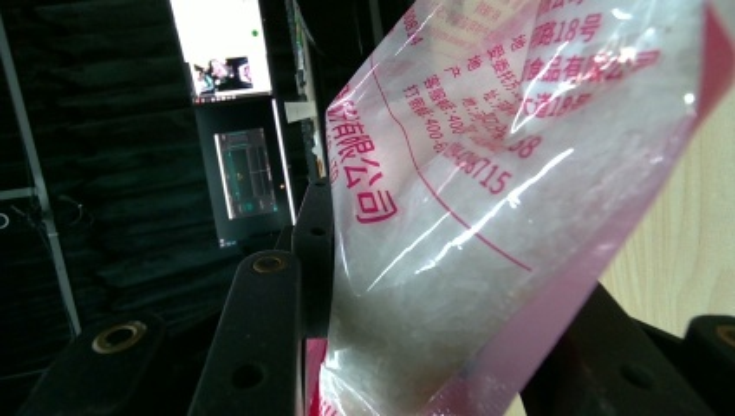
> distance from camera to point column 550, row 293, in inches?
roughly 2.4 inches
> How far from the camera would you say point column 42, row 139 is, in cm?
roughly 199.6 centimeters
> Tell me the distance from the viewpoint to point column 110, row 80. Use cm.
roughly 198.6 centimeters
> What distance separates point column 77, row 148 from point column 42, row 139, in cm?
roughly 17.7 centimeters
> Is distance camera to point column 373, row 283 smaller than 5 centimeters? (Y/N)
N
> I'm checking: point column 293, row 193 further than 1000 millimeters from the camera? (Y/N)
Y
